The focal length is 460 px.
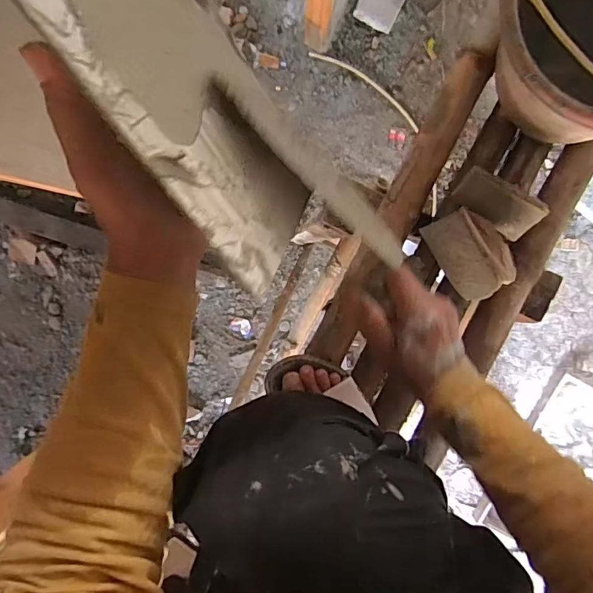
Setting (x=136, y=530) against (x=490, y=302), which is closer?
(x=136, y=530)

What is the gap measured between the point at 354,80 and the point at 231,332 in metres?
1.393

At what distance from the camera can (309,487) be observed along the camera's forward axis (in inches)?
10.51

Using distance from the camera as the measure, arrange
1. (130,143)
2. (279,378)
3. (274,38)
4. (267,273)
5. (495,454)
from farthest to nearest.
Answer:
1. (274,38)
2. (279,378)
3. (495,454)
4. (267,273)
5. (130,143)

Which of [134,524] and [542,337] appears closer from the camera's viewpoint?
[134,524]

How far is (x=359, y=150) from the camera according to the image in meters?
2.329

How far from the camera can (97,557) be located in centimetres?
26.6

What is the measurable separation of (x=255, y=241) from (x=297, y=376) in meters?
0.404

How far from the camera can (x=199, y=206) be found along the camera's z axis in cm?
22.0

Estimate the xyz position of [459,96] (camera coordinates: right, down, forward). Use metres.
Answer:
(0.223, -0.271, 0.599)

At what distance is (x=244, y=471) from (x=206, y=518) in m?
0.036

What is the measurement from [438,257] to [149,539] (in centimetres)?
47.5

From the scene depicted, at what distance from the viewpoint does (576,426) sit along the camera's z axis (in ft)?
7.275

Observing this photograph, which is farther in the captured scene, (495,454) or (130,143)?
(495,454)

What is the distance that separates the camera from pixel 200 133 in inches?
8.97

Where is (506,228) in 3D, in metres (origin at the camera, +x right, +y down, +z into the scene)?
(0.290, -0.094, 0.604)

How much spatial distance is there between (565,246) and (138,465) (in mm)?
2592

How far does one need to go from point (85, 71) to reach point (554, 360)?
2.624m

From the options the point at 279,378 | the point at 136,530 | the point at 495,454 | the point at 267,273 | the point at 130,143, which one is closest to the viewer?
the point at 130,143

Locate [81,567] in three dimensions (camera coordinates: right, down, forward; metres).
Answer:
(-0.115, 0.147, 0.265)

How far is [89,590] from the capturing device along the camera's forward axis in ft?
0.867

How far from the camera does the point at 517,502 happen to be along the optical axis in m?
0.338

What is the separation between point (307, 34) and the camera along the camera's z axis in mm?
2135
